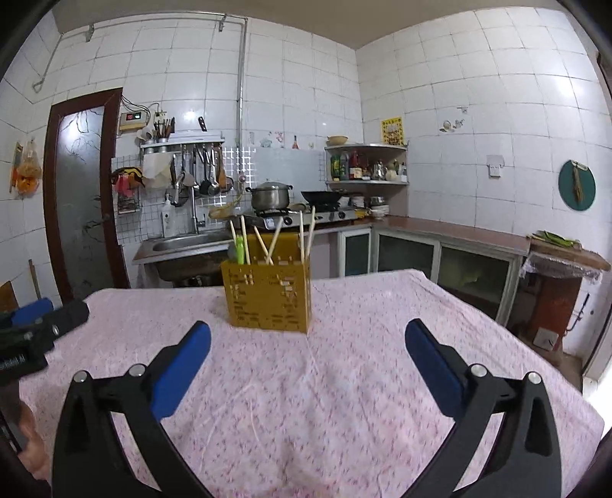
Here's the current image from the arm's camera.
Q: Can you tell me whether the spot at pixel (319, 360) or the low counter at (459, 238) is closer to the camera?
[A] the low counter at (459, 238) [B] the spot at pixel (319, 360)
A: B
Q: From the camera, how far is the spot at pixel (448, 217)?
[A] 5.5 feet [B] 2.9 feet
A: A
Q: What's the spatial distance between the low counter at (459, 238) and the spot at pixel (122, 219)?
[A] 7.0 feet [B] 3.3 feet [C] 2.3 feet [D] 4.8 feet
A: A
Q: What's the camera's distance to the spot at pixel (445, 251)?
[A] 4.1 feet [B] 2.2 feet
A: A
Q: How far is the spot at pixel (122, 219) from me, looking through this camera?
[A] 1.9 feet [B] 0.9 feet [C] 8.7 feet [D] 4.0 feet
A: D
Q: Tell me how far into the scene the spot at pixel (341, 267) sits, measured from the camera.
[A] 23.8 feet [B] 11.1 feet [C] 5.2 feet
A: C
